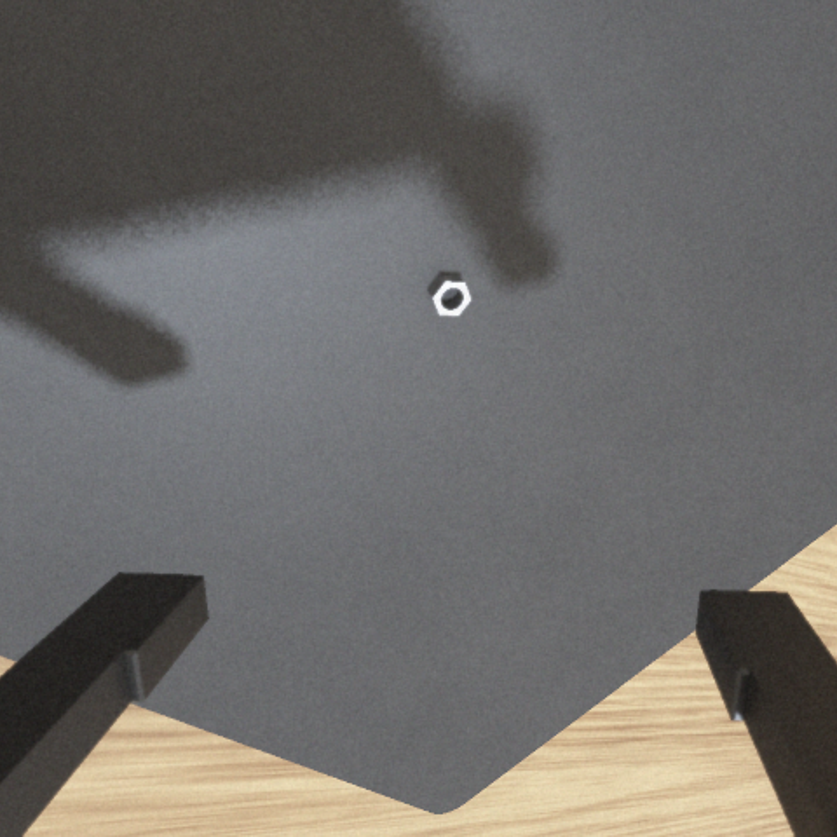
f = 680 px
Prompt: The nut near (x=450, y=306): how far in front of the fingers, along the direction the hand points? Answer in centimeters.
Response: Around 8.0 centimeters to go.

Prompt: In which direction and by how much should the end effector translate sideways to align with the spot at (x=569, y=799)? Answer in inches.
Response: Close to 1.7 inches right.

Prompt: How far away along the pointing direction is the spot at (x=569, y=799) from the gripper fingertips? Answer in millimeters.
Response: Roughly 221 millimeters.

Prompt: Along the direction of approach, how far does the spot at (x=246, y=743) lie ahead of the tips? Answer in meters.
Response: 0.103 meters from the fingertips.

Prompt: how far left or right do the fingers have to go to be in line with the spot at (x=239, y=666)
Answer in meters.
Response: Just about 0.085 meters left.

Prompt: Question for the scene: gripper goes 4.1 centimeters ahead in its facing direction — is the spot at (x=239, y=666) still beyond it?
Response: Yes

